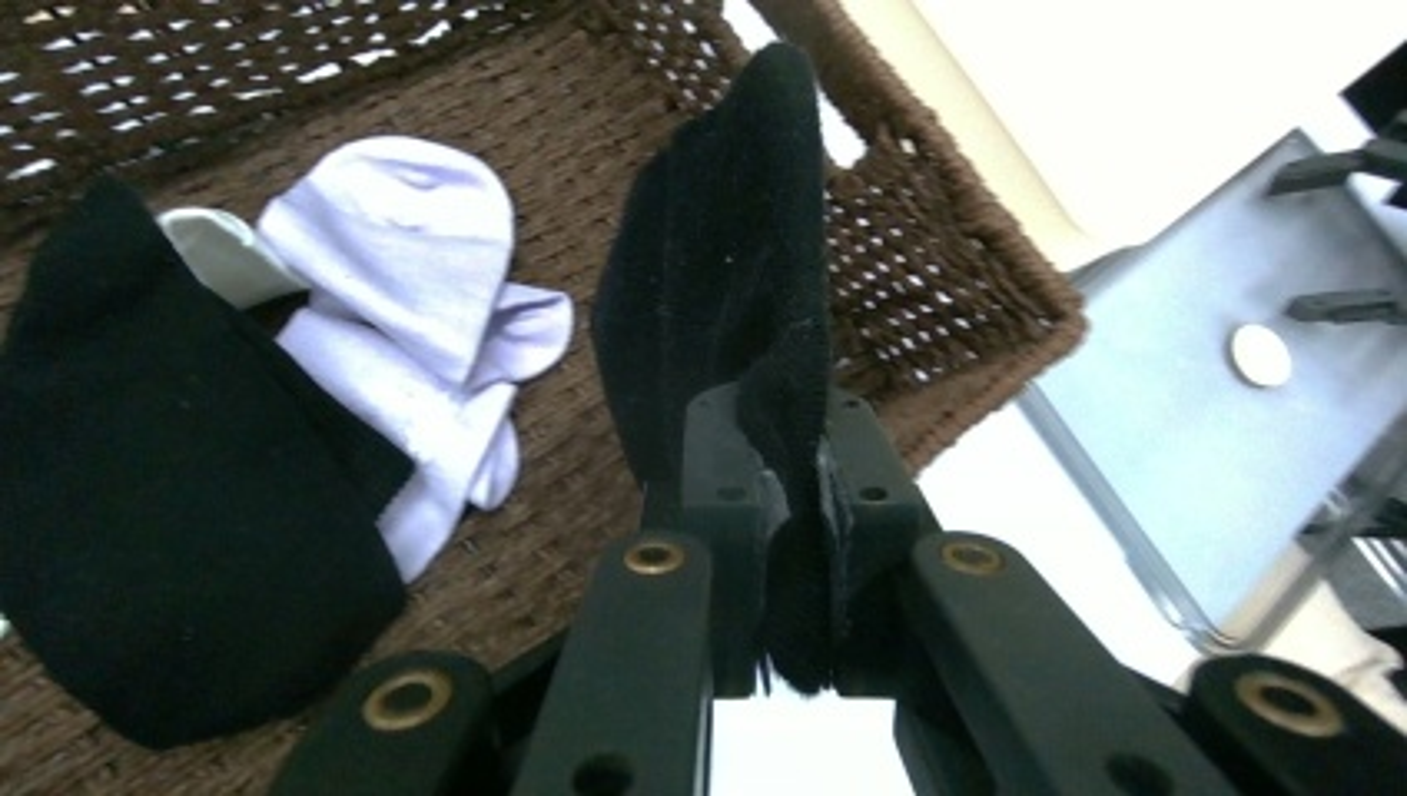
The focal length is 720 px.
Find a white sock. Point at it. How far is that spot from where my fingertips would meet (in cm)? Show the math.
Where the fingertips would meet: at (770, 439), depth ≈ 11.2 cm
White sock: at (419, 333), depth ≈ 25.4 cm
Forward = object depth − fingertip depth = 25.4 − 11.2 = 14.2 cm
Right of the fingertips ≈ -11.0 cm
Down from the fingertips ≈ -2.9 cm
Distance = √(forward² + right² + down²) = √(14.2² + (-11.0)² + (-2.9)²) = 18.2 cm
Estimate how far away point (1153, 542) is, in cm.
35.2
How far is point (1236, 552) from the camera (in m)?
0.364
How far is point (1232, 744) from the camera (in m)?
0.051
